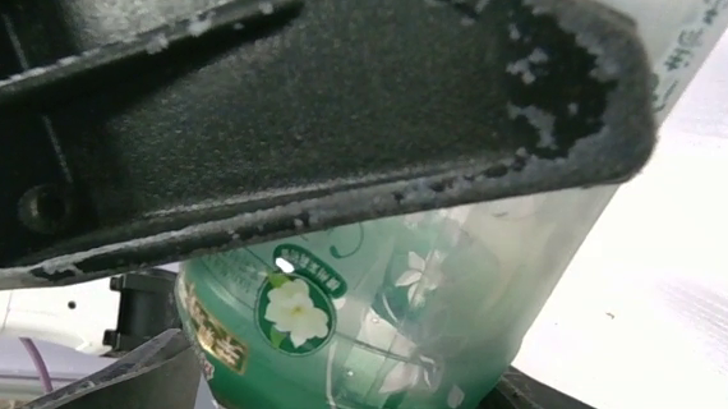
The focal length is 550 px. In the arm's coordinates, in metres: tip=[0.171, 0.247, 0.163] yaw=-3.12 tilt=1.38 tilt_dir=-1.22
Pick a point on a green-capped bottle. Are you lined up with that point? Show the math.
Green-capped bottle: at (359, 322)
Spot straight below the gripper: (648, 383)
Error right in the image ≈ 0.067 m, after correcting for the viewing angle (in raw pixels, the point is left of the landing spot)
Error up in the image ≈ -0.012 m, after correcting for the viewing angle (in raw pixels, the point is above the landing spot)
Image right, in the arm's axes = (cos(yaw), sin(yaw)) = (cos(-3.12), sin(-3.12)) = (-1.000, -0.022)
Image up, in the arm's axes = (-sin(yaw), cos(yaw)) = (0.022, -1.000)
Move = error right * image right + error up * image up = 0.067 * (-1.000, -0.022) + (-0.012) * (0.022, -1.000) = (-0.067, 0.011) m
Goal = tip + move = (0.171, 0.247) + (-0.067, 0.011) = (0.104, 0.258) m
Length of the move = sqrt((-0.067)^2 + 0.011^2) = 0.068 m
Lined up (within 0.02 m)? 0.068 >= 0.02, so no
